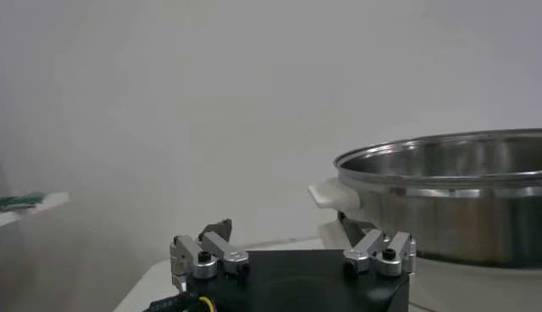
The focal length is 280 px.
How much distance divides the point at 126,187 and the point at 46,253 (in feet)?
0.878

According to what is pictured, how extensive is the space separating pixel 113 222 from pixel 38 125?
0.276 metres

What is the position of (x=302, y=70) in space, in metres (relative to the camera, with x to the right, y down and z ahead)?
(0.070, -0.197, 0.614)

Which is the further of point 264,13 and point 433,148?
point 264,13

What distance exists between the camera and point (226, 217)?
0.665m

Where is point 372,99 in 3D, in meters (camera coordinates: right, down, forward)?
(0.226, -0.136, 0.624)

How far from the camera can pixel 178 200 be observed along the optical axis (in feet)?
2.156

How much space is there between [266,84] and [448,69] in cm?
40.5

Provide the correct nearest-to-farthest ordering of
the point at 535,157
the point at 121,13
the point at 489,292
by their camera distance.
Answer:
the point at 489,292 < the point at 535,157 < the point at 121,13

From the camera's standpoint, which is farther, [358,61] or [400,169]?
[358,61]

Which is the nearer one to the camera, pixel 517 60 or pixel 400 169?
pixel 400 169

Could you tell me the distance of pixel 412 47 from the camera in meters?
0.607

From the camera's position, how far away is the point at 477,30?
1.977 feet

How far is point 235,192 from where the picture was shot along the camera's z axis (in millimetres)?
655

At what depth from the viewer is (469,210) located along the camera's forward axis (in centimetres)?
21.8

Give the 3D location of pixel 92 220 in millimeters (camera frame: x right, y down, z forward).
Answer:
(-427, 142, 664)

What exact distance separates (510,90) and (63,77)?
0.995 m

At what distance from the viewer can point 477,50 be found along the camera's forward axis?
60.8cm

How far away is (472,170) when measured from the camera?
42.9 centimetres

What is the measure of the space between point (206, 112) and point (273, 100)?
0.154 metres

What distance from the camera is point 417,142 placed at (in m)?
0.456

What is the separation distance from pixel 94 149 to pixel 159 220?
219 mm

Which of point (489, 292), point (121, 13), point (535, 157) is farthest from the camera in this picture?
point (121, 13)
